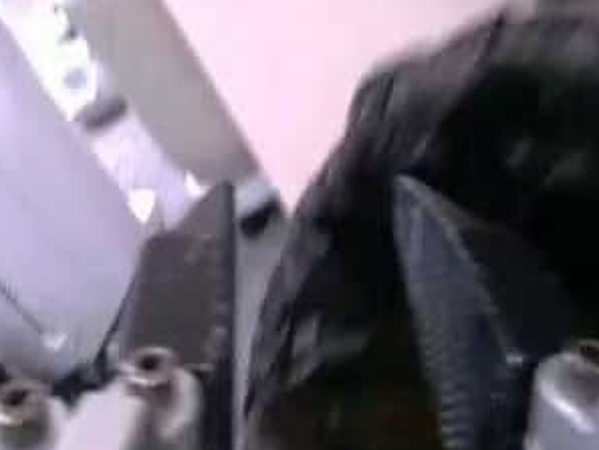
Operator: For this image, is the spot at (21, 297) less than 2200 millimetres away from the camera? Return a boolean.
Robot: true
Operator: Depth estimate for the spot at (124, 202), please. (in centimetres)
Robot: about 137.2 centimetres
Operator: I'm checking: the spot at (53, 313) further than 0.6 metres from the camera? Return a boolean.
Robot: true
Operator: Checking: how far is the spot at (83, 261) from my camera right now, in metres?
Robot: about 1.286 metres
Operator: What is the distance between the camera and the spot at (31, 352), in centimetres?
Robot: about 122.8 centimetres
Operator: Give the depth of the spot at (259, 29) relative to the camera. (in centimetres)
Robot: about 67.7 centimetres
